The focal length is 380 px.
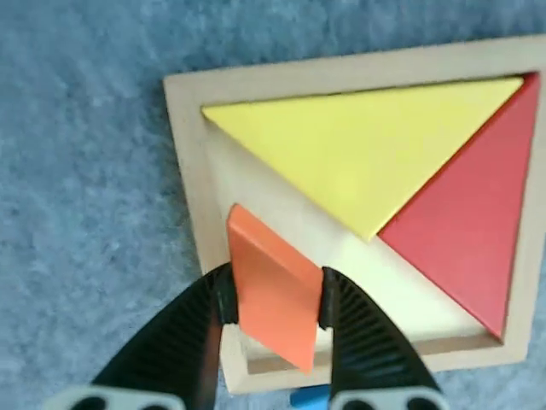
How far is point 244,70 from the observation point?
0.357 ft

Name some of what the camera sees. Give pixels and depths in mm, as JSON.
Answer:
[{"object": "yellow triangle", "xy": [358, 158], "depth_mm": 118}, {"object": "square wooden tray", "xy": [184, 169], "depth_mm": 118}]

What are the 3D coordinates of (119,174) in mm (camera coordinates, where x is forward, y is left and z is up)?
(127, 54, 10)

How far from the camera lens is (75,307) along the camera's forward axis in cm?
14.4

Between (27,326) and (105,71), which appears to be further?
(27,326)

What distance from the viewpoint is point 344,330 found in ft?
0.311

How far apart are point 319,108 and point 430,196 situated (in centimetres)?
4.7

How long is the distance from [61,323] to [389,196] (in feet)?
0.422

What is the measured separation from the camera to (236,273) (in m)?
0.113

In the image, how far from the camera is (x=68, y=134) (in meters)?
0.121

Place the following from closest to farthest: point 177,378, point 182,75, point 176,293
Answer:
point 177,378 < point 182,75 < point 176,293

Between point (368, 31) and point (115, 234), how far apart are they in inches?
4.18

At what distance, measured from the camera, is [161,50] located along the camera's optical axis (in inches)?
4.52

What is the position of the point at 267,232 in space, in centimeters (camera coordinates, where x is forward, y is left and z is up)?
(10.8, 0.4, -0.8)

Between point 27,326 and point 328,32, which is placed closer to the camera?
point 328,32

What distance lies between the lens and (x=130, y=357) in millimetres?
83

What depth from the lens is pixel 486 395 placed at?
0.172 meters

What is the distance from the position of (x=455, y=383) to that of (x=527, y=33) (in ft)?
0.459
